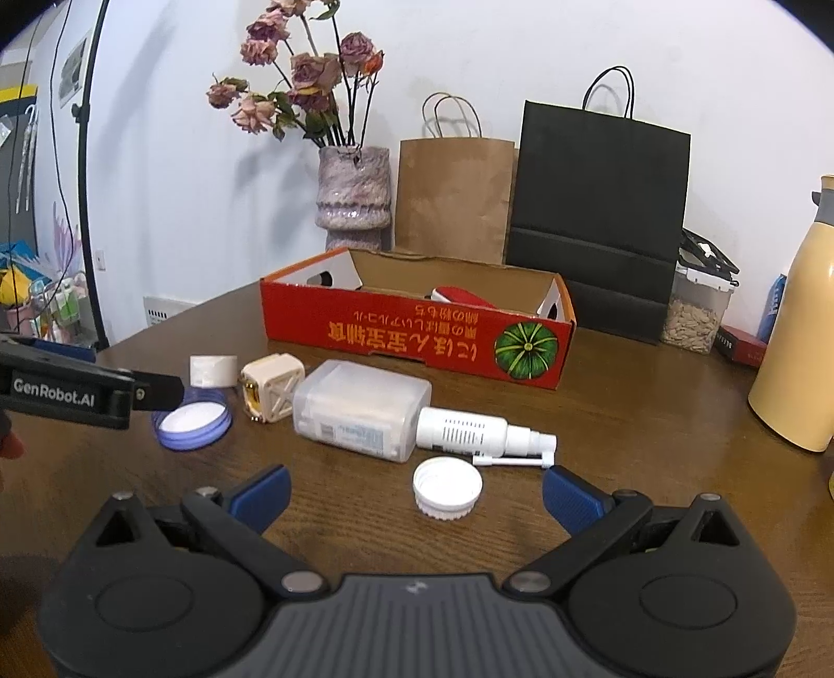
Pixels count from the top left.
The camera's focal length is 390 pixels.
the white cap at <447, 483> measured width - 4.0 centimeters
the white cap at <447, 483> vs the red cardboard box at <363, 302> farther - the red cardboard box
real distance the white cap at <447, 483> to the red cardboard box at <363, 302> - 21.1 centimeters
